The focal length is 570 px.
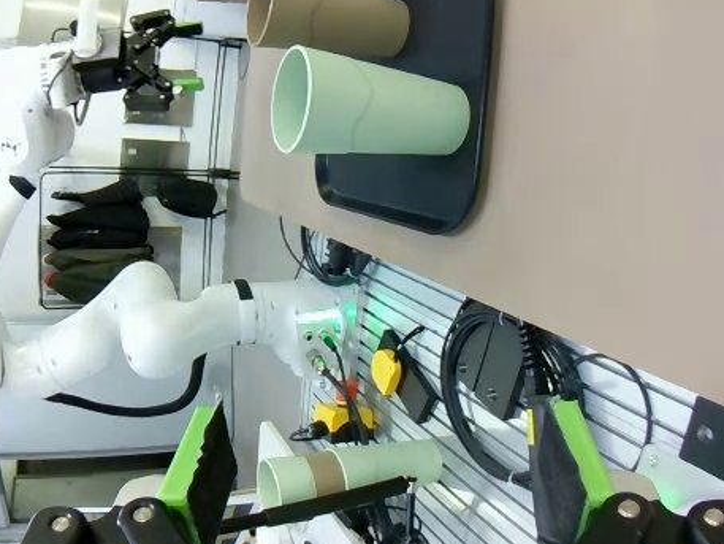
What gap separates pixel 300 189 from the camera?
84.6 centimetres

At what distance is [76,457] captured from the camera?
4165mm

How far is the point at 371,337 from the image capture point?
0.946m

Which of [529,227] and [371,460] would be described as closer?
[529,227]

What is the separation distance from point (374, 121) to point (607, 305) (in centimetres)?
22.7

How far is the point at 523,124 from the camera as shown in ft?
1.413

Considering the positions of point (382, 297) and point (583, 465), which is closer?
point (583, 465)

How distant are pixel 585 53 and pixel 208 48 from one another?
4010 millimetres

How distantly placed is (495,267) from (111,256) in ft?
12.153

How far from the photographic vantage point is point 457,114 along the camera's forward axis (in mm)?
485

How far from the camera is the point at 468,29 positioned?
484mm

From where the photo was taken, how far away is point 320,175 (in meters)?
0.758

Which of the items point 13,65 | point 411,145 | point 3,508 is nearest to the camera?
point 411,145

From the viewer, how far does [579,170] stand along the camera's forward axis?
0.385 m

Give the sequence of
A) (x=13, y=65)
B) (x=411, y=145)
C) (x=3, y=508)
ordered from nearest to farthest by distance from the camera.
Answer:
(x=411, y=145) → (x=13, y=65) → (x=3, y=508)

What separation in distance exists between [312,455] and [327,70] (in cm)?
50.1

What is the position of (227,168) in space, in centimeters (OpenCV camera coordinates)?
(-101.1, -76.7, 415.5)

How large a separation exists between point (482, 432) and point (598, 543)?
2.157 feet

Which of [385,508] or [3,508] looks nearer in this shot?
[385,508]

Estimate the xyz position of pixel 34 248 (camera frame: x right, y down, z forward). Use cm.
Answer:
(-242.1, -16.0, 374.0)

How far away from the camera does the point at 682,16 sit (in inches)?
11.57

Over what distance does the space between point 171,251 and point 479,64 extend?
3.990 metres

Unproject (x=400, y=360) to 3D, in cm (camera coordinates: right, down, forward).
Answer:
(5.7, 13.3, 84.8)
